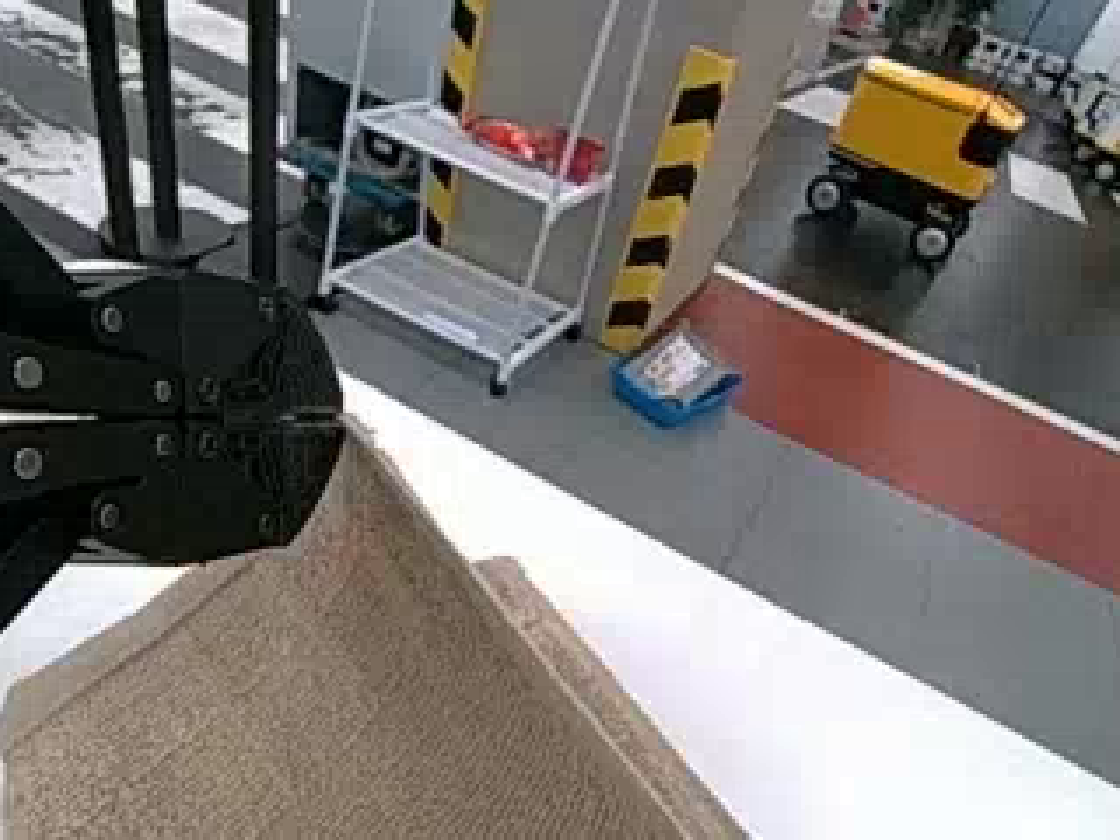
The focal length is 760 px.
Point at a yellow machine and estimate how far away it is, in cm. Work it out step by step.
Location: (925, 131)
Endpoints: (842, 123), (985, 189)
Apparent size = √((985 - 842)² + (189 - 123)²) = 157 px
Physical size ≈ 69.8 cm
Depth = focal length × physical size / apparent size = 760 × 69.8 / 157 = 337.9 cm
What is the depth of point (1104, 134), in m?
6.998
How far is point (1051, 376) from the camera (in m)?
2.863
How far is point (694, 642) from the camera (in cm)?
31.3
